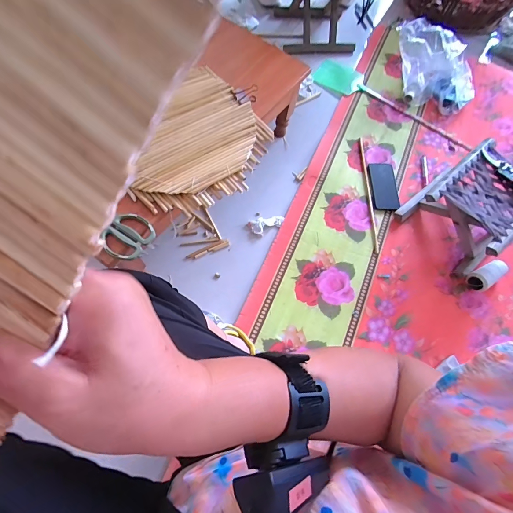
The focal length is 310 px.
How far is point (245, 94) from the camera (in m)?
0.72
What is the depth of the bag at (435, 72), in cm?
103.0
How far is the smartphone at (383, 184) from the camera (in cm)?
95.6
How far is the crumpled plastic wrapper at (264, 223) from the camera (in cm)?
89.1
